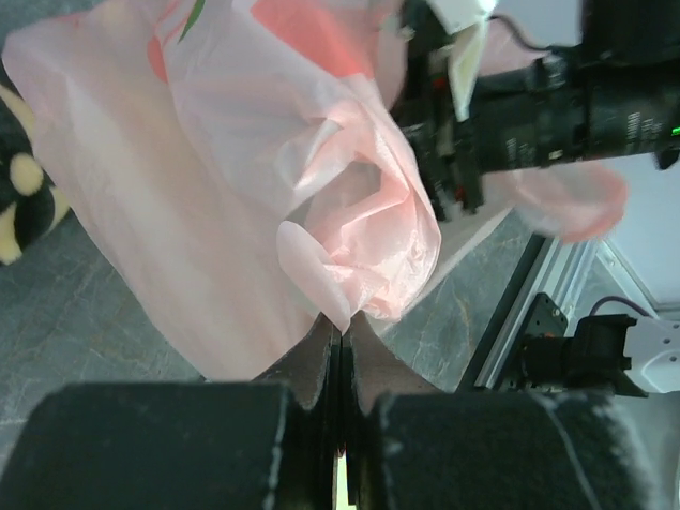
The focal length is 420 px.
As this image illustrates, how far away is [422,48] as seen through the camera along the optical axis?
19.2 cm

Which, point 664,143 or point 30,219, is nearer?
point 664,143

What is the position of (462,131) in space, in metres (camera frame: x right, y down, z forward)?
(0.064, -0.065, 0.220)

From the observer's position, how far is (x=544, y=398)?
0.03 m

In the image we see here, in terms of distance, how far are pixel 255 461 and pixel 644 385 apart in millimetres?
499

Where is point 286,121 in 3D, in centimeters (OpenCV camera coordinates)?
(-1.7, -4.3, 13.6)

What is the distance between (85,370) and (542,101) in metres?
0.36

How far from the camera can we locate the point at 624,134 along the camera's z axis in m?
0.21

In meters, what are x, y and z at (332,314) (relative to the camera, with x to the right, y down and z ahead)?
(-0.002, 0.017, 0.124)

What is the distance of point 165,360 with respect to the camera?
0.35 metres

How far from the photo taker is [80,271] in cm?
32.9

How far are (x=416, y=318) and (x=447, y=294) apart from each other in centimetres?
5.9

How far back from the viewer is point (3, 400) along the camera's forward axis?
0.29m

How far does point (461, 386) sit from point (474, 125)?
1.182 ft

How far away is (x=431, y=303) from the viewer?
0.50m

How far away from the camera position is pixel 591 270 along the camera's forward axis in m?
0.67

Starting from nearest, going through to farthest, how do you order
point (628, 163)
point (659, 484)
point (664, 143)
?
1. point (664, 143)
2. point (628, 163)
3. point (659, 484)

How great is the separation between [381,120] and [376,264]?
4.7 centimetres

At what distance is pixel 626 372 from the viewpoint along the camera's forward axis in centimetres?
41.4

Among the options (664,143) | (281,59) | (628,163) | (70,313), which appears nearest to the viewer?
(281,59)

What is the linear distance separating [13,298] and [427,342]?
38.9 centimetres

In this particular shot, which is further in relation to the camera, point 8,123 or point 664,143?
point 8,123

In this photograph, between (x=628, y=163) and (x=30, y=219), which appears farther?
(x=628, y=163)
